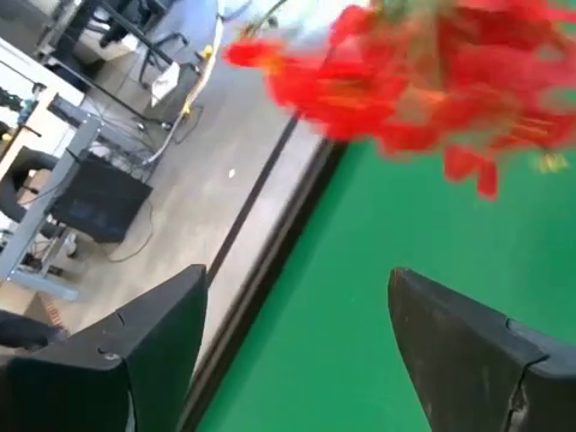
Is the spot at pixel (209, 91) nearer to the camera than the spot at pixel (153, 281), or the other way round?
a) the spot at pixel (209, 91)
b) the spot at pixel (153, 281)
b

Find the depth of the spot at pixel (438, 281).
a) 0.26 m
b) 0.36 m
a

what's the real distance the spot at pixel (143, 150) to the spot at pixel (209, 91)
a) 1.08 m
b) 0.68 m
b

